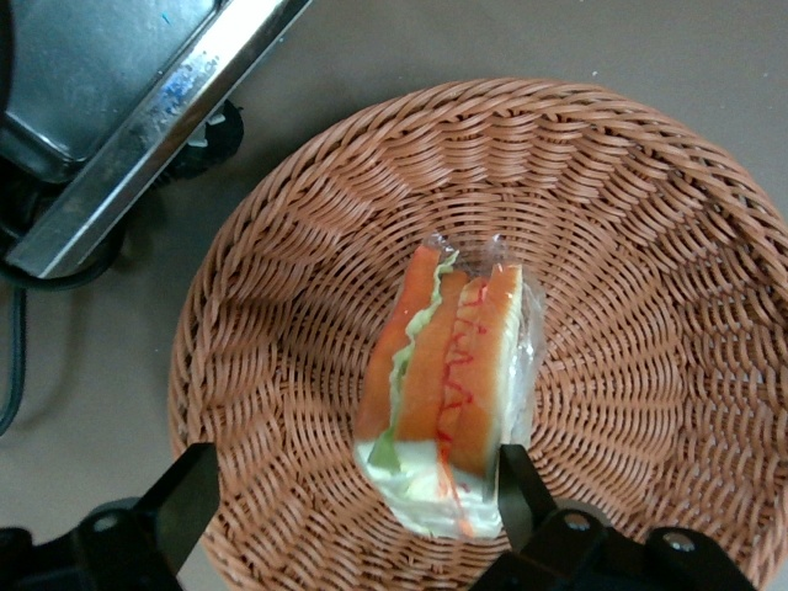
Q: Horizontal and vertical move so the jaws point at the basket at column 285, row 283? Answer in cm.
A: 4.3 centimeters left, 4.9 centimeters up
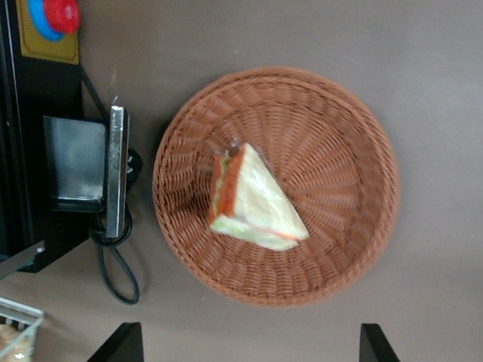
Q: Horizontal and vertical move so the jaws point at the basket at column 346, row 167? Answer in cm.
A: 9.5 centimeters right, 5.5 centimeters up
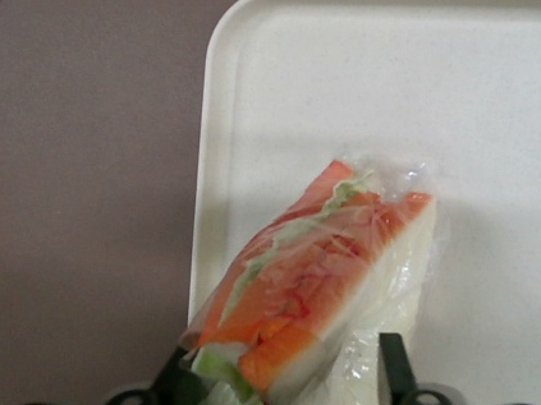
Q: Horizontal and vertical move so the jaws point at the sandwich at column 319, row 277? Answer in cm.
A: 0.8 centimeters right, 2.8 centimeters up
